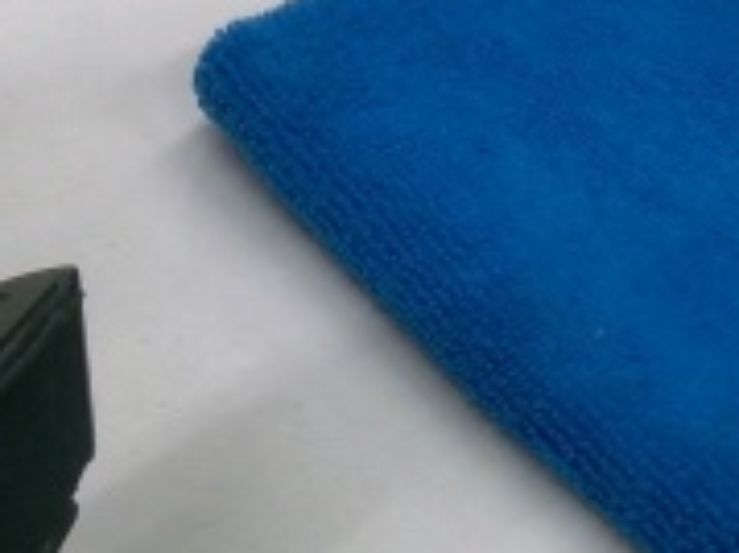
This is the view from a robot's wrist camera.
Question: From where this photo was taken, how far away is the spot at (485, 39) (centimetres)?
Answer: It's 17.8 centimetres away.

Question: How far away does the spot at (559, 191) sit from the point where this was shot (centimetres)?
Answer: Close to 16.5 centimetres.

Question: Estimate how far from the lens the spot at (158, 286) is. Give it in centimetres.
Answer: The depth is 15.0 centimetres.

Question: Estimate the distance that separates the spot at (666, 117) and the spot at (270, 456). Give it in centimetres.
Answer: Somewhere around 10.4 centimetres.

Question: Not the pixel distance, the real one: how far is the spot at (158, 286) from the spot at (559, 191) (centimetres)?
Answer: Close to 7.4 centimetres.

